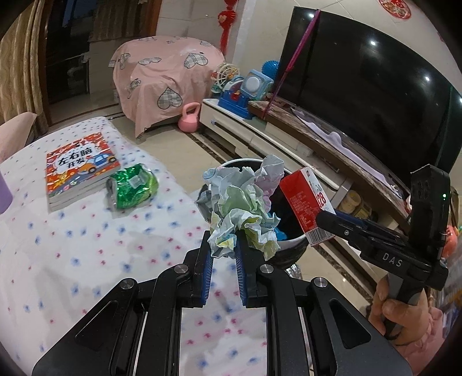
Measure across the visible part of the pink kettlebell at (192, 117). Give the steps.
Actual span ≈ 14.9 cm
Opposite edges: (181, 116), (199, 118)
Span in pixels = √((199 − 181)² + (118 − 116)²) = 18 px
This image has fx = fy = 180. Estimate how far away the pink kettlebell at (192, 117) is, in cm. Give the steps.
Depth = focal length × actual span / span in pixels = 180 × 14.9 / 18 = 149.0 cm
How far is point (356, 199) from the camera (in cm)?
71.8
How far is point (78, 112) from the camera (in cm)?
160.3
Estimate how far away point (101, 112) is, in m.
1.62
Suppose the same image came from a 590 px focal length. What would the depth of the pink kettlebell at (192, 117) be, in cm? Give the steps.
Depth = focal length × actual span / span in pixels = 590 × 14.9 / 18 = 488.4 cm
